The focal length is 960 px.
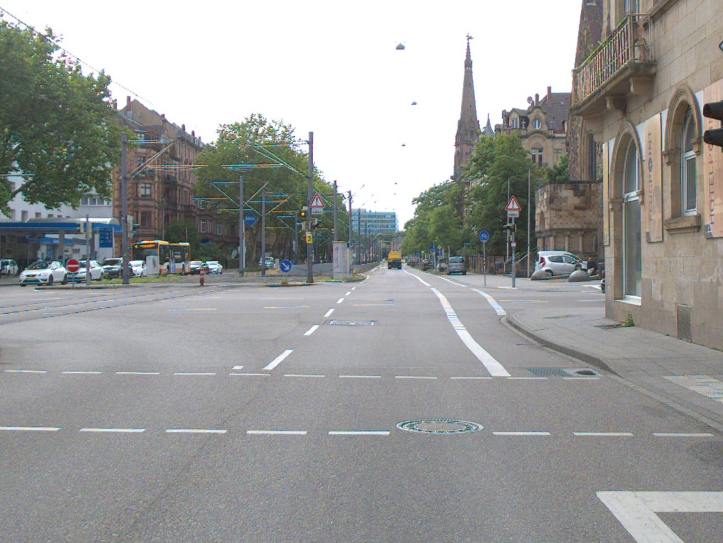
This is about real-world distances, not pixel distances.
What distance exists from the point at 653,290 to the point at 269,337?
722 centimetres

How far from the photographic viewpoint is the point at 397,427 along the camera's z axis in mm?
8383

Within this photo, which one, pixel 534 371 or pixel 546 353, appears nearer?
pixel 534 371

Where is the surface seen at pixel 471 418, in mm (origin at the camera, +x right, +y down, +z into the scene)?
(1021, 1293, 8849)

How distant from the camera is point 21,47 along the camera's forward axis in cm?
6979

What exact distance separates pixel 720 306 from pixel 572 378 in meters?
3.60

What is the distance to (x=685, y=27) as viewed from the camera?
15.6 metres

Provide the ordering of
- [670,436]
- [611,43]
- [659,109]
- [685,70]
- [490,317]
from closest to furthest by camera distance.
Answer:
[670,436] < [685,70] < [659,109] < [611,43] < [490,317]

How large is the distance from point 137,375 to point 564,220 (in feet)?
205

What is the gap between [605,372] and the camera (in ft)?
41.5

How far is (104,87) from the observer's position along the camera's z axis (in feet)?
265

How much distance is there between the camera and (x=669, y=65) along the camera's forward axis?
650 inches

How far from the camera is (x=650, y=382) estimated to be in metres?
11.5

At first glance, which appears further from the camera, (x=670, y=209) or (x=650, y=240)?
(x=650, y=240)

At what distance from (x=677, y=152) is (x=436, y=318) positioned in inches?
351

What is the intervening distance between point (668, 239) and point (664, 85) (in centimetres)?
261

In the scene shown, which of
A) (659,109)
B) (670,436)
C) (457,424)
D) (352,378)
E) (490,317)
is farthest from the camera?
(490,317)

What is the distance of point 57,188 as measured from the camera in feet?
248

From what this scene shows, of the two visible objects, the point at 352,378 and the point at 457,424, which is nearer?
the point at 457,424

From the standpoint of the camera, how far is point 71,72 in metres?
75.0

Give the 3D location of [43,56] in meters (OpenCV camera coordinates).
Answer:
(-24.11, -15.55, 74.01)

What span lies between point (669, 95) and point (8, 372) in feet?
37.6

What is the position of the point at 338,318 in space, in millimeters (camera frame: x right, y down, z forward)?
(-567, 1102, 23511)
